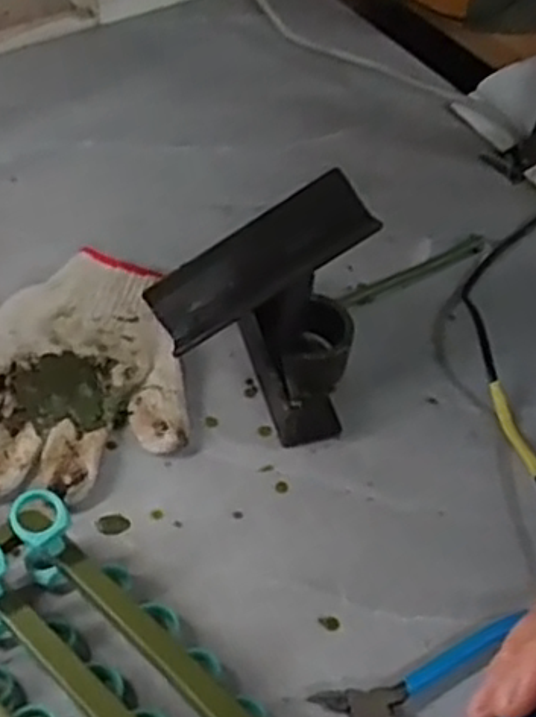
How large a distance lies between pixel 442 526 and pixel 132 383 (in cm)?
20.3

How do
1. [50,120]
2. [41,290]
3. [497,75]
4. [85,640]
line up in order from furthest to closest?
1. [497,75]
2. [50,120]
3. [41,290]
4. [85,640]

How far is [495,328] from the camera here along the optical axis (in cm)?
61.7

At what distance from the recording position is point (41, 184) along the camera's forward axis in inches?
28.06

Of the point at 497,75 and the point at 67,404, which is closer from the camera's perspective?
the point at 67,404

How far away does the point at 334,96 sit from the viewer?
0.79 metres

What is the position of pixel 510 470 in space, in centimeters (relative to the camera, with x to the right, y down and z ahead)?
(14.5, 6.7, 55.9)

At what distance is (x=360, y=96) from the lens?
0.78m

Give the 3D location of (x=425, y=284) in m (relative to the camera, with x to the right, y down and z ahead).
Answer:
(0.113, -0.052, 0.669)

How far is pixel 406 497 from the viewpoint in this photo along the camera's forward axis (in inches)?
21.18

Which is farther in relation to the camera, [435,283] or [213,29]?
[213,29]

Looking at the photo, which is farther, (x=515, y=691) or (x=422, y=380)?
(x=422, y=380)

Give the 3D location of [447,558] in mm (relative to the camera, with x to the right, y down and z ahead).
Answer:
(98, 110, 510)

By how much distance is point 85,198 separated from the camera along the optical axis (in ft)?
2.34

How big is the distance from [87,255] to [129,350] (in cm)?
7.5

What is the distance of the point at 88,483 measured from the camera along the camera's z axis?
51.3cm

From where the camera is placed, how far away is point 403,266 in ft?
2.21

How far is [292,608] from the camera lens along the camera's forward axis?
482 millimetres

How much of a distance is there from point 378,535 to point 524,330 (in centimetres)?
19.7

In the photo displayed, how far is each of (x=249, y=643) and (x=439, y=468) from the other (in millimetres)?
165

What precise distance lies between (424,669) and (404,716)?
0.102ft

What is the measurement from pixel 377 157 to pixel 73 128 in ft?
0.82

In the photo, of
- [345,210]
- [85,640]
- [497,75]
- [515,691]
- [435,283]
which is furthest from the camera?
[497,75]
